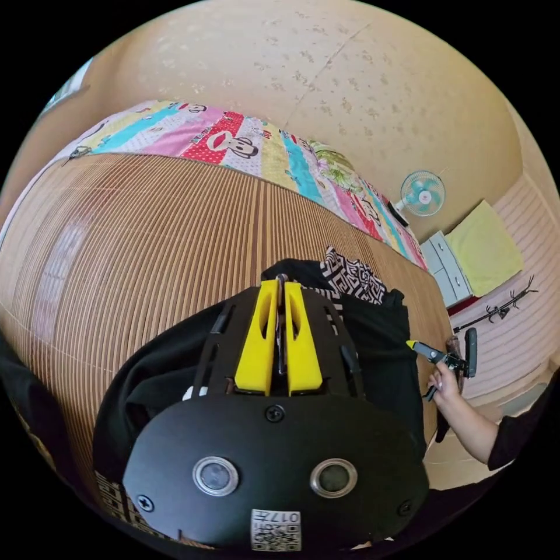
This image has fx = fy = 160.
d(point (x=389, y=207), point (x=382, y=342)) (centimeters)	123
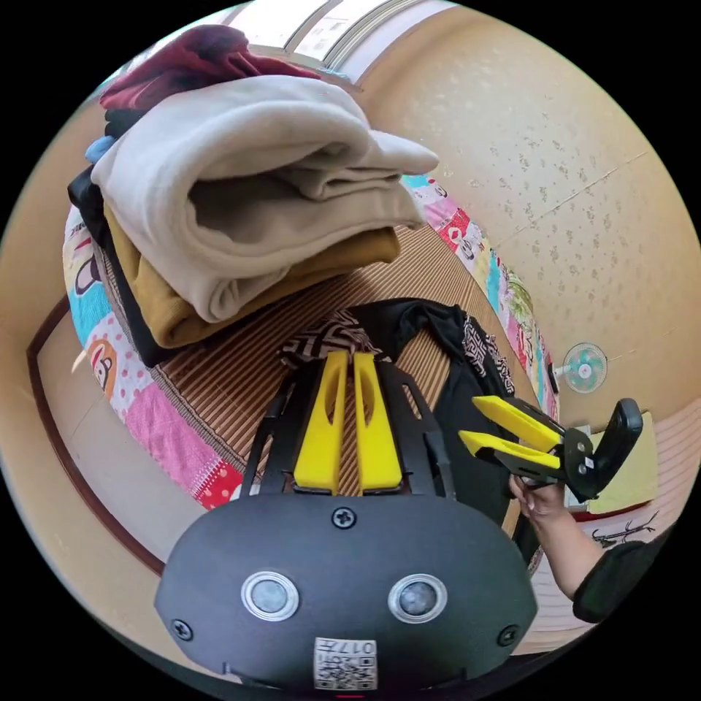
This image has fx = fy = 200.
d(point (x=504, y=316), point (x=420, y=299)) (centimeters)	69
